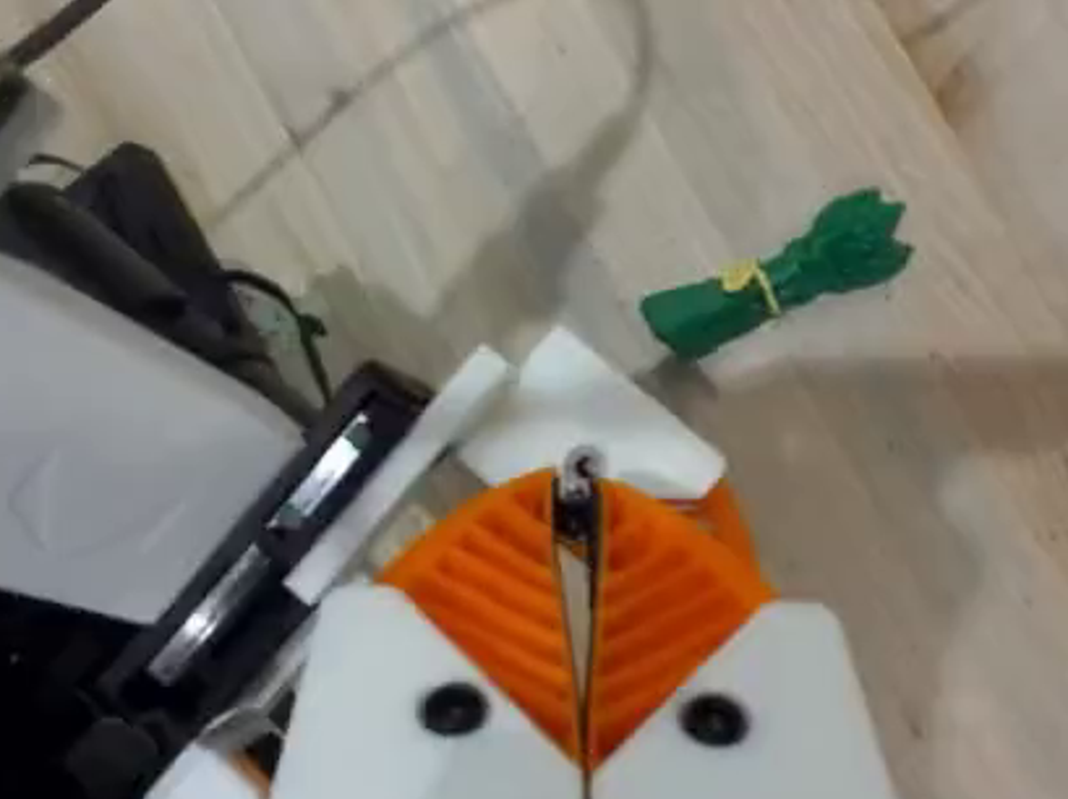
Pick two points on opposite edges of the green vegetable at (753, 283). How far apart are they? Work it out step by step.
Real size ≈ 9.6 cm
Edges: (646, 328), (900, 223)
Size in pixels = √((900 - 646)² + (328 - 223)²) = 275 px
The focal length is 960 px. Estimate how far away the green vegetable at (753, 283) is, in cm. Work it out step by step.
Depth = focal length · real size / size in pixels = 960 · 9.6 / 275 = 33.5 cm
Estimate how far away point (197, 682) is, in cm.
22.2
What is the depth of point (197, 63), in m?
0.423
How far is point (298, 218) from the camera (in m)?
0.418
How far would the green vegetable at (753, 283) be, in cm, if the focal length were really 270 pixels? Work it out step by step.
Depth = focal length · real size / size in pixels = 270 · 9.6 / 275 = 9.4 cm
